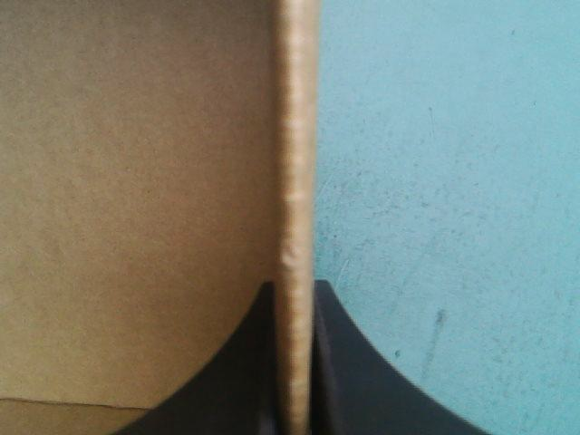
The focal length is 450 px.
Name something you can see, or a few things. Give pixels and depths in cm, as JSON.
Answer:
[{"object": "box", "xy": [135, 181], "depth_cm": 16.4}, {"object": "teal-green cover", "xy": [453, 181], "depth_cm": 31.4}]

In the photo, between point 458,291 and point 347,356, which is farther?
point 458,291

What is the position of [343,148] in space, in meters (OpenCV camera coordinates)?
(0.038, -0.034, 0.316)

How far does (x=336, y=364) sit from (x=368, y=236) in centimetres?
23.4

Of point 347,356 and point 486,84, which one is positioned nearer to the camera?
point 347,356

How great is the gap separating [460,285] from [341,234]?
0.287 ft

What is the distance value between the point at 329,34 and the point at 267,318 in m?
0.273

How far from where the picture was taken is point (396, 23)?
12.91 inches

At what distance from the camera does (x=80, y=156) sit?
164 mm

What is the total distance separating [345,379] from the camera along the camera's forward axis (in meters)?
0.075

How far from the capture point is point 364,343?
0.086 meters

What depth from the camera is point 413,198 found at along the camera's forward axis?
1.025ft

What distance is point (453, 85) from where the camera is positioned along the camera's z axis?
1.059 ft

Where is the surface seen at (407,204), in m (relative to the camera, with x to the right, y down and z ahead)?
(0.082, 0.005, 0.312)

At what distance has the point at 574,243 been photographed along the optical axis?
30.9 centimetres

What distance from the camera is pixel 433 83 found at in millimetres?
323

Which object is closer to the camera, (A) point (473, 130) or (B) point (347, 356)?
(B) point (347, 356)

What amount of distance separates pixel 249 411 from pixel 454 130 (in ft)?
0.960
